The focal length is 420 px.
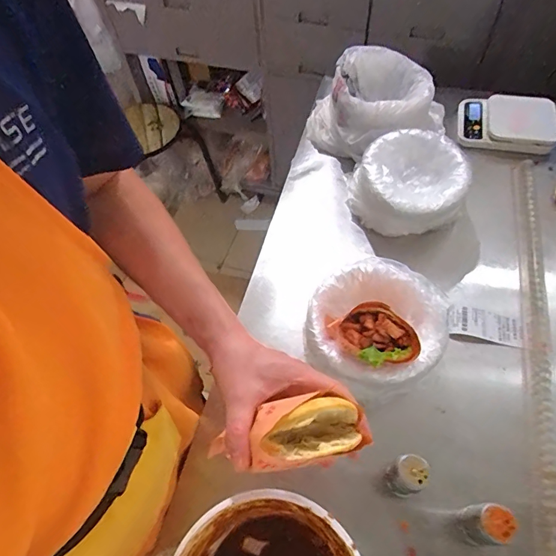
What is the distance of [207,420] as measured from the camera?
63.0 centimetres

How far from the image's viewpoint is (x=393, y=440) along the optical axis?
58.3cm

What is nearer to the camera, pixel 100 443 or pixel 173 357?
pixel 100 443

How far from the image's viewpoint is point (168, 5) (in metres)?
1.225

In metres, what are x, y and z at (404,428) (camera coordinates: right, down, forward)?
(0.178, 0.211, 0.590)

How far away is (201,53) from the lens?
4.456ft

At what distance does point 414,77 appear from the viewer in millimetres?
843

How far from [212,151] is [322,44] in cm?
61.1

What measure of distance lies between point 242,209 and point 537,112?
3.812 feet

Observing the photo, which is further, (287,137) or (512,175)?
(287,137)

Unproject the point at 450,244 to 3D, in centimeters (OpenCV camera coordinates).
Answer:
(30.6, -6.0, 74.7)

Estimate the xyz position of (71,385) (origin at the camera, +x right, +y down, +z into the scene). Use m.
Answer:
(-0.133, 0.069, 0.271)

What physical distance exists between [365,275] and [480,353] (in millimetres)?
220

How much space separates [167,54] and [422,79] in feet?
3.064

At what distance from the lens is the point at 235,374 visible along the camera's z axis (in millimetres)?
382

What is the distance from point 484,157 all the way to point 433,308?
0.432 metres

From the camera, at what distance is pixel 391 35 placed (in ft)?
3.674

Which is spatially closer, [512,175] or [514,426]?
[514,426]

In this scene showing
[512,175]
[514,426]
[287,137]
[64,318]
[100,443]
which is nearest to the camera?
[64,318]

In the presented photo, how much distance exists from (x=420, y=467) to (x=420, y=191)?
441 mm

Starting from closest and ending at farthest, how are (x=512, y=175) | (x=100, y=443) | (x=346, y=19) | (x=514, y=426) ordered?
(x=100, y=443) < (x=514, y=426) < (x=512, y=175) < (x=346, y=19)

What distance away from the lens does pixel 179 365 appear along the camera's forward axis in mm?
583

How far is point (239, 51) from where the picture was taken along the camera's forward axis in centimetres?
130.9
